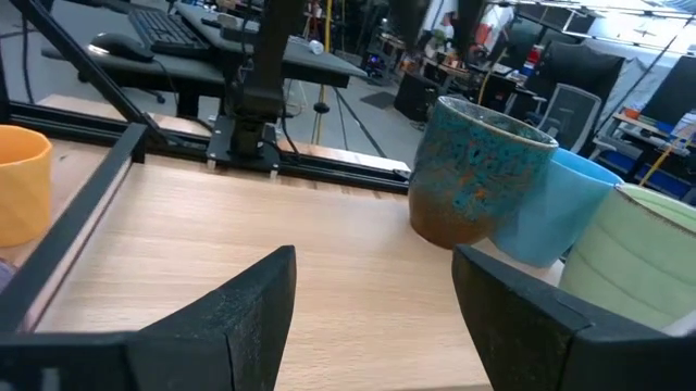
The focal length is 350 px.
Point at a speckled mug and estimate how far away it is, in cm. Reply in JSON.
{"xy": [484, 153], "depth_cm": 25.1}
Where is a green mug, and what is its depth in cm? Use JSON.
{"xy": [629, 272], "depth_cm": 22.3}
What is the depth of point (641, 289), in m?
0.22
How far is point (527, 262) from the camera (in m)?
0.34
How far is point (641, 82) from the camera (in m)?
3.48
